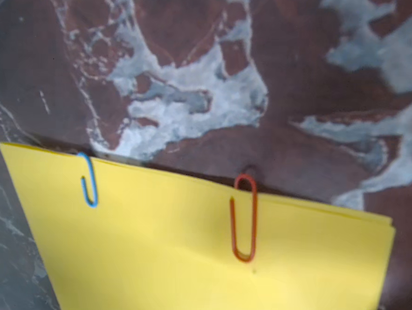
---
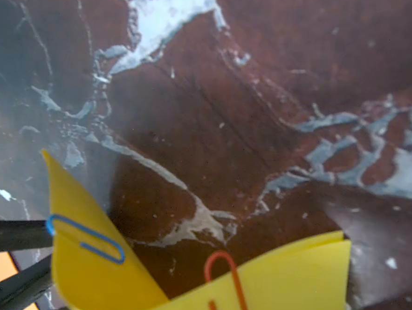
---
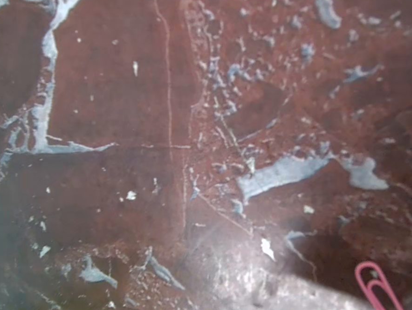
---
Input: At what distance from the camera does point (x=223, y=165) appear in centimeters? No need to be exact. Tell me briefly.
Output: About 12 cm.
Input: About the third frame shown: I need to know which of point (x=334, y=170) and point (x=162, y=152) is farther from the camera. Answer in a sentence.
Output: I'd go with point (x=162, y=152).
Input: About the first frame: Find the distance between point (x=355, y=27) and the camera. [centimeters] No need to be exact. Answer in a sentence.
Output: The depth is 6 cm.
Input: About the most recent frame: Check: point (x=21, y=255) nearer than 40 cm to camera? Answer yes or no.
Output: Yes.
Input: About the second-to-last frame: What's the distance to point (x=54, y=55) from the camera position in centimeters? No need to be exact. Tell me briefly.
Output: Looks like 14 cm.
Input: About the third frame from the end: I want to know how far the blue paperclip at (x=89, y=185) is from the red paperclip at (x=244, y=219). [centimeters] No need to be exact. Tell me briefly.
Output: Roughly 7 cm in a straight line.
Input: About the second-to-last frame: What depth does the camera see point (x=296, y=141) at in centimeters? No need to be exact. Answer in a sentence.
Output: The depth is 9 cm.
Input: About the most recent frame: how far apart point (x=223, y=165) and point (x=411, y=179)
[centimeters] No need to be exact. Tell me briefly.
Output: About 6 cm apart.
